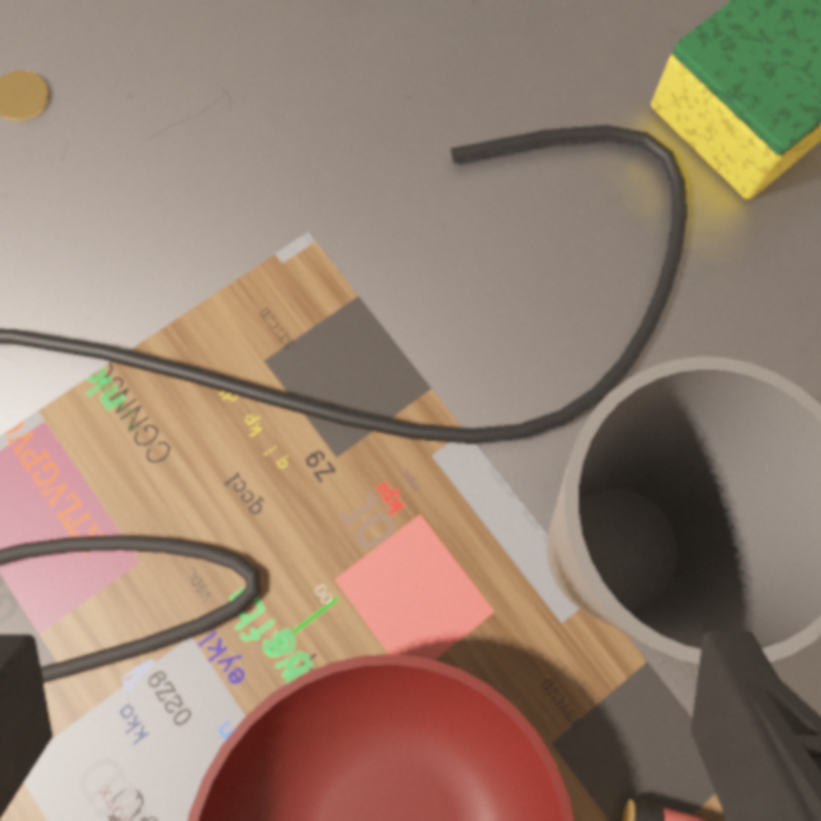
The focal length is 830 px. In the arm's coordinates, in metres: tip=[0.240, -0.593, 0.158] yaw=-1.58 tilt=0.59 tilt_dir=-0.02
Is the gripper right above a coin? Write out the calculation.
Coin: at (19, 94)
Going straight down, the gripper lands at: (407, 655)
Gap right in the picture ≈ -0.154 m
Gap up in the picture ≈ 0.209 m
Picture right, in the arm's axes = (cos(yaw), sin(yaw)) = (cos(-1.58), sin(-1.58)) = (-0.009, -1.000)
Picture up, in the arm's axes = (-sin(yaw), cos(yaw)) = (1.000, -0.009)
Move = gap right × picture right + gap up × picture up = -0.154 × (-0.009, -1.000) + 0.209 × (1.000, -0.009) = (0.210, 0.152) m
New position = tip + move = (0.240, -0.593) + (0.210, 0.152) = (0.450, -0.441) m
Distance to move = √(0.210² + 0.152²) = 0.259 m
Lined up (within 0.02 m)? 0.259 ≥ 0.02, so no
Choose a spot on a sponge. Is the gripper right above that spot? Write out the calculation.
Sponge: at (782, 77)
Going straight down, the gripper lands at: (407, 655)
Gap right in the picture ≈ 0.131 m
Gap up in the picture ≈ 0.198 m
Picture right, in the arm's axes = (cos(yaw), sin(yaw)) = (cos(-1.58), sin(-1.58)) = (-0.009, -1.000)
Picture up, in the arm's axes = (-sin(yaw), cos(yaw)) = (1.000, -0.009)
Move = gap right × picture right + gap up × picture up = 0.131 × (-0.009, -1.000) + 0.198 × (1.000, -0.009) = (0.197, -0.133) m
New position = tip + move = (0.240, -0.593) + (0.197, -0.133) = (0.437, -0.726) m
Distance to move = √(0.197² + (-0.133)²) = 0.238 m
Lined up (within 0.02 m)? 0.238 ≥ 0.02, so no
